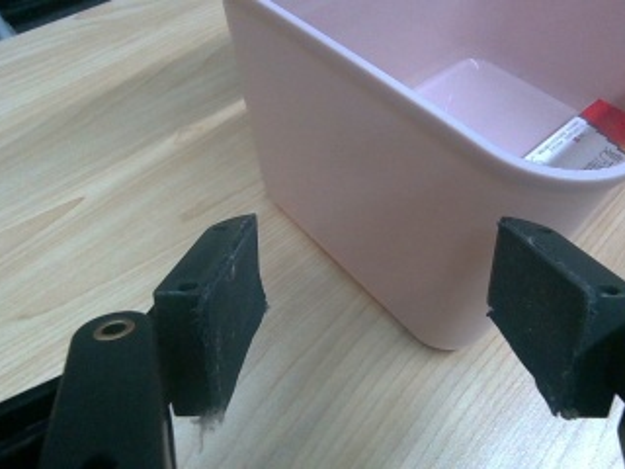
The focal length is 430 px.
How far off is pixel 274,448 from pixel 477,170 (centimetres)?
Looks like 14.2 cm.
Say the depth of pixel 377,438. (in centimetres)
Pixel 377,438 sits about 17.7 cm away.
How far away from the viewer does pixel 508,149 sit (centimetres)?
It's 26.8 cm away.
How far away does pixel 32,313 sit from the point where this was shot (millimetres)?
215 mm, roughly.
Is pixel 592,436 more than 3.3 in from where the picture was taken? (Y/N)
Y
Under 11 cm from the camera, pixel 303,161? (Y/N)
N
